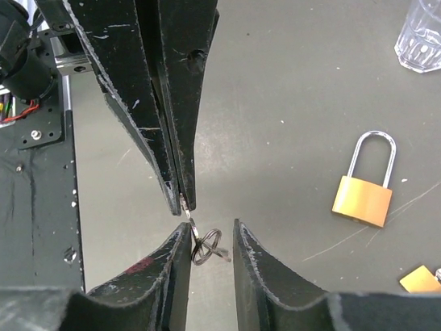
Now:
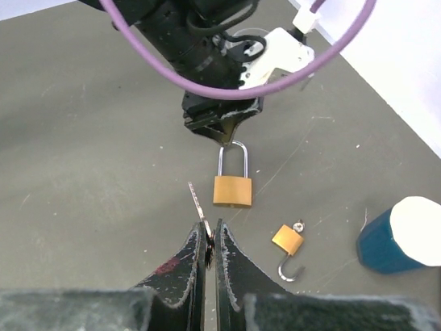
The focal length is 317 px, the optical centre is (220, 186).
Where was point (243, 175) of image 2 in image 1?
[381, 182]
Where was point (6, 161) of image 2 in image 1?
hidden
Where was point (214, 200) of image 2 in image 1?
[334, 208]
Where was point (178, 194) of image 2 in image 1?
[290, 187]
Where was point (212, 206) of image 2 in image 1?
[329, 214]
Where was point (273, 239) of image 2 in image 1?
[402, 280]
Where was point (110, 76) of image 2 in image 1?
[240, 18]
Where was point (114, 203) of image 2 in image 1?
[214, 181]
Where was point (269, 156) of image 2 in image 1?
[426, 162]
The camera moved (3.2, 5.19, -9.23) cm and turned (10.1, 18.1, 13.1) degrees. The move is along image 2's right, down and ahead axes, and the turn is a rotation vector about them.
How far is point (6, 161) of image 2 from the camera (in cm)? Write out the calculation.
Match in image 1: hidden, so can't triangulate
Estimated depth ≈ 48.0 cm
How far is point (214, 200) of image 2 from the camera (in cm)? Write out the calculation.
Match in image 1: (334, 208)
Lens distortion: small
With the camera's turn undone = (334, 208) rotated by (-10.1, -18.1, -13.1) degrees = (239, 248)
Shift in y = 248 - 200 = 48 px
Pixels from centre = 248 - 186 = 62 px
Depth = (focal length × move down - pixels from centre × move ahead) / shift = (317 × 5.19 - 62 × (-9.23)) / 48 = (1645.23 - (-572.26)) / 48 = 2217.49 / 48 = 46.2 cm
